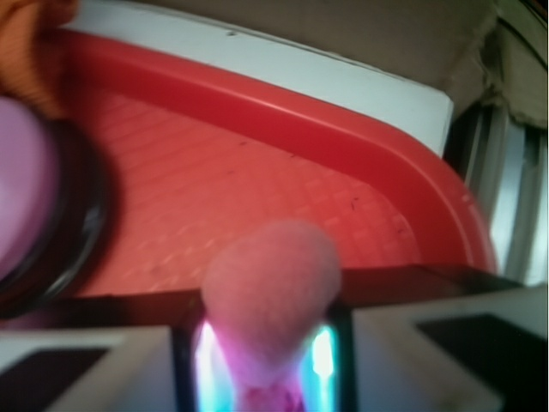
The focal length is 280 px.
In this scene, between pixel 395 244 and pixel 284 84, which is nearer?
pixel 395 244

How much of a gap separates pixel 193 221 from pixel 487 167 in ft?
0.383

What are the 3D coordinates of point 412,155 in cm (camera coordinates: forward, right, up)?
(9.6, 5.3, 1.9)

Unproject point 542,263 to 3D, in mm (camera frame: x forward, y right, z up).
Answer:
(90, 101, -19)

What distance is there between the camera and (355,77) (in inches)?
5.24

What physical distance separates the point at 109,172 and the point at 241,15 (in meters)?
0.099

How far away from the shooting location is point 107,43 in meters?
0.112

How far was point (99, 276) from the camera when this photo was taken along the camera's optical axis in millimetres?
105

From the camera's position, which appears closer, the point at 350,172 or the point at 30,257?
the point at 30,257

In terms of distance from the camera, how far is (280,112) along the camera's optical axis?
104mm

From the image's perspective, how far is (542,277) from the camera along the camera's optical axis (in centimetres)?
9.0

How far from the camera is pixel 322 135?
104mm

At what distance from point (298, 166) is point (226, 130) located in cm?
3.4

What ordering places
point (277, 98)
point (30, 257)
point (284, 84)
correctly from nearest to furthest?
point (30, 257) < point (277, 98) < point (284, 84)

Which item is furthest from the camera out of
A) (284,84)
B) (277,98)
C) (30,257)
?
(284,84)

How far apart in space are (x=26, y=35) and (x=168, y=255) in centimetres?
9.4

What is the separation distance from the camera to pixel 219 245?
10.6cm

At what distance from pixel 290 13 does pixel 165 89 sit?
2.66 inches

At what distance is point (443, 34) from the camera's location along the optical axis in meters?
0.107

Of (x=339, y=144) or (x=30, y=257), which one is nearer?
(x=30, y=257)

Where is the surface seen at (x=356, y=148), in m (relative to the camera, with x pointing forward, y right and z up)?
(0.103, 0.035, 0.023)

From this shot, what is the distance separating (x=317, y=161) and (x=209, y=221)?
4.9 centimetres

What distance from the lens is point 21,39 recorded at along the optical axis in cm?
8.8
